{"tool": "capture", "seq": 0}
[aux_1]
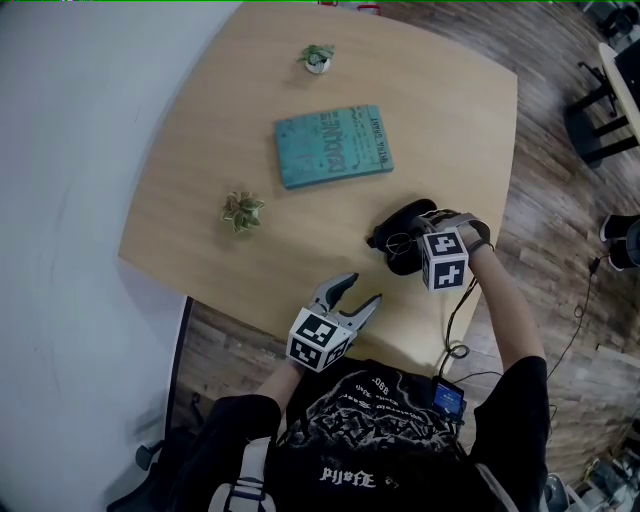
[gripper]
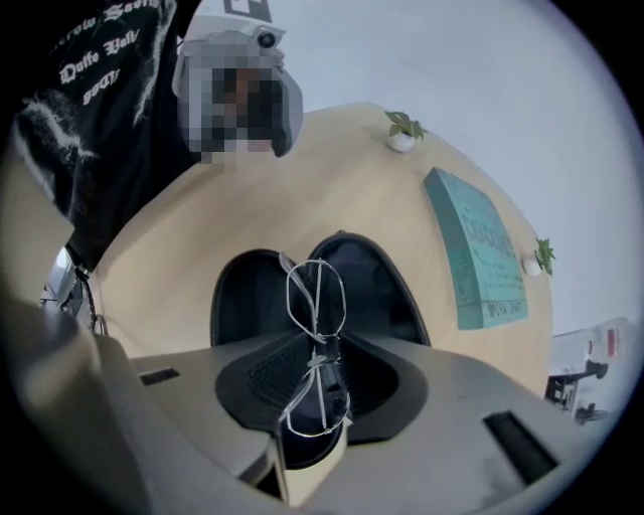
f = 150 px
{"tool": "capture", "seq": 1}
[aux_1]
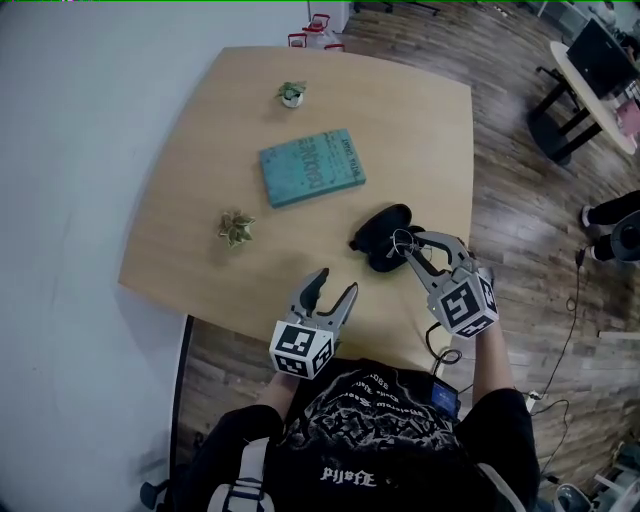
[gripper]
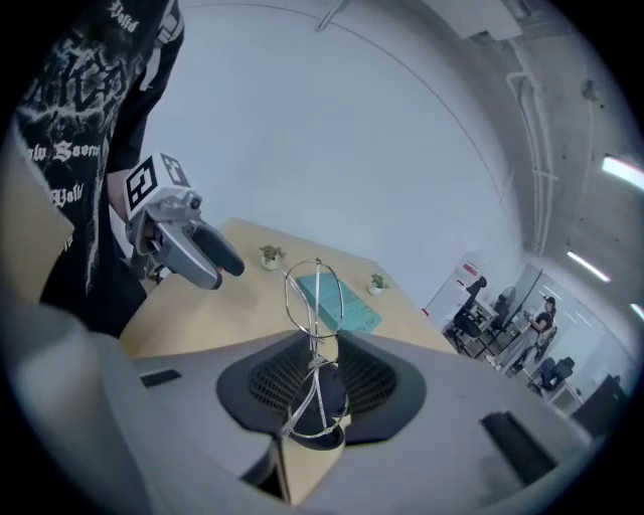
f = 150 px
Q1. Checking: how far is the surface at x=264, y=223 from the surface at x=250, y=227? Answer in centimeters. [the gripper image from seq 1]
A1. It comes to 13.6 centimetres.

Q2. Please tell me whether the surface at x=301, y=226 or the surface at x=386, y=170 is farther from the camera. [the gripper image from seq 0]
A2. My answer is the surface at x=386, y=170.

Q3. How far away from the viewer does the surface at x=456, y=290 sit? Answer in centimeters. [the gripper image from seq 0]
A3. About 15.1 centimetres from the camera.

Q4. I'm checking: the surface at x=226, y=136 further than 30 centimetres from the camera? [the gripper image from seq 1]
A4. yes

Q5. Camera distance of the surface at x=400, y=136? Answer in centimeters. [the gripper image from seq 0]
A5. That's 23.5 centimetres.

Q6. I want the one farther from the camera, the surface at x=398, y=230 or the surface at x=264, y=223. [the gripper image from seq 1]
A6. It would be the surface at x=398, y=230.

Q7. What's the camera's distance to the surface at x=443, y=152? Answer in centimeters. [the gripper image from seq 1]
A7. Its depth is about 88.2 centimetres.

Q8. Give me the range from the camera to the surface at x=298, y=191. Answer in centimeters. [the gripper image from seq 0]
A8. The surface at x=298, y=191 sits about 18.8 centimetres away.

